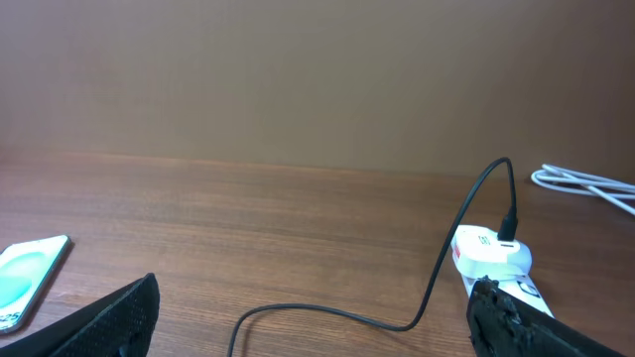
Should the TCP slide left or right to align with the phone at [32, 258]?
In the photo, the phone at [32, 258] is found to the left of the gripper.
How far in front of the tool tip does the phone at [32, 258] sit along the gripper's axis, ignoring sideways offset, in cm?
Counting only the direction the gripper points, the phone at [32, 258] is ahead of the jaw tips by 22.7 centimetres.
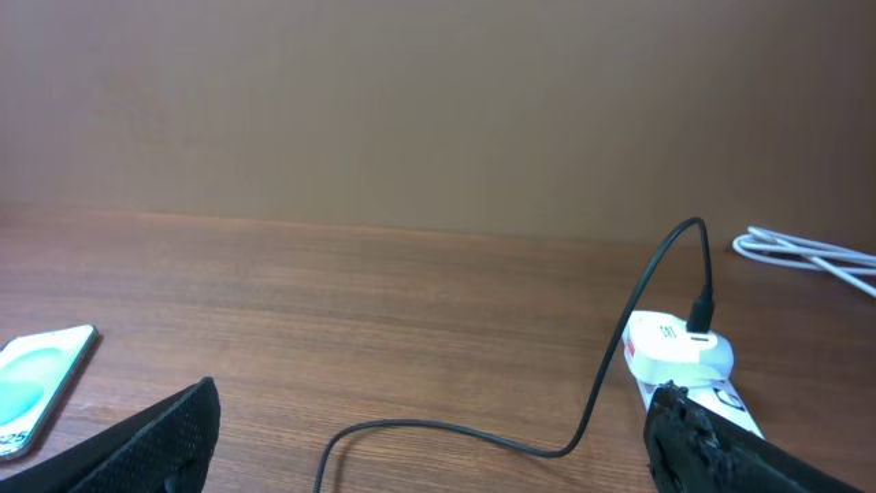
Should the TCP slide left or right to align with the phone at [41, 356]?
In the photo, the phone at [41, 356] is found to the left of the gripper.
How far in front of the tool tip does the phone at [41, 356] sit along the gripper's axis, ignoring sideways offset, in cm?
Counting only the direction the gripper points, the phone at [41, 356] is ahead of the jaw tips by 22.7 centimetres.
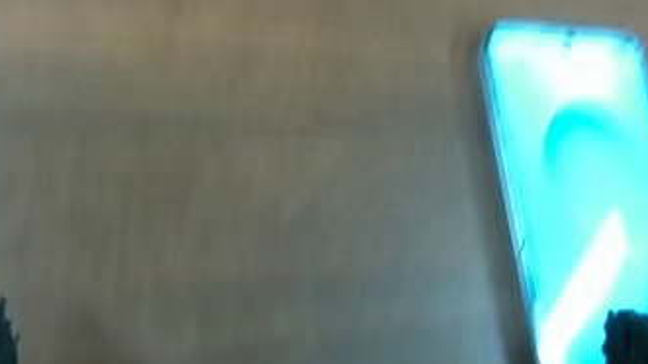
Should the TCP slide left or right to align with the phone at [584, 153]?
In the photo, the phone at [584, 153] is found to the right of the gripper.
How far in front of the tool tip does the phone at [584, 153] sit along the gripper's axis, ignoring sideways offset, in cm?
Counting only the direction the gripper points, the phone at [584, 153] is ahead of the jaw tips by 10.6 centimetres.
